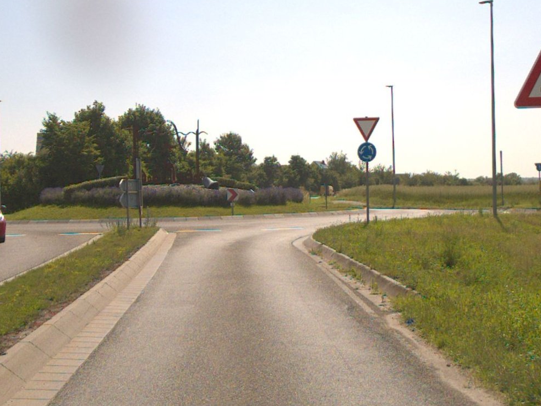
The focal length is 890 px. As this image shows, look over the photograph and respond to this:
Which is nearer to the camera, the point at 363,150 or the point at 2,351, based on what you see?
the point at 2,351

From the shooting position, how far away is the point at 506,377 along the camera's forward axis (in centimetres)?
639

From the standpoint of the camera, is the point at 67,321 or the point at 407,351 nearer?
the point at 407,351

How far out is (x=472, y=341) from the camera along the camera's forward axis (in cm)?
762

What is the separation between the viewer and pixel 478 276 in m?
11.1

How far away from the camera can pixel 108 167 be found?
78.2 m

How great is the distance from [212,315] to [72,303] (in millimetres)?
1494

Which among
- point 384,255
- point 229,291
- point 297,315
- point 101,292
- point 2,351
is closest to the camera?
point 2,351

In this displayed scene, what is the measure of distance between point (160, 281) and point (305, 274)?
2.52 meters

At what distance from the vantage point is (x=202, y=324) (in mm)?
8639

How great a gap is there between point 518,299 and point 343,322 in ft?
5.98

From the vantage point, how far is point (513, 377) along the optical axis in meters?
6.35

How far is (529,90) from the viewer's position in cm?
816

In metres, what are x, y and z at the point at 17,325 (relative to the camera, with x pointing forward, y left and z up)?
(7.36, 2.10, -0.97)

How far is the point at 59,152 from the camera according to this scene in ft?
244

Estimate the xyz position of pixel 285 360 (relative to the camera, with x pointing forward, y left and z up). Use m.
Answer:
(6.77, -0.12, -1.14)

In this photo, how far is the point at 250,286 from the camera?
12335 millimetres

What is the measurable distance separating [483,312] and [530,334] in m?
1.00

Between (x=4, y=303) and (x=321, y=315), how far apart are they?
129 inches

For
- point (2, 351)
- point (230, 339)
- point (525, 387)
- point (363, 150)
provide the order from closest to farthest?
1. point (525, 387)
2. point (2, 351)
3. point (230, 339)
4. point (363, 150)

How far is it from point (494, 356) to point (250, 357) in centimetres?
188

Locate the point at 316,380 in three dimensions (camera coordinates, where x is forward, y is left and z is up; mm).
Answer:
(6139, -319, -1162)
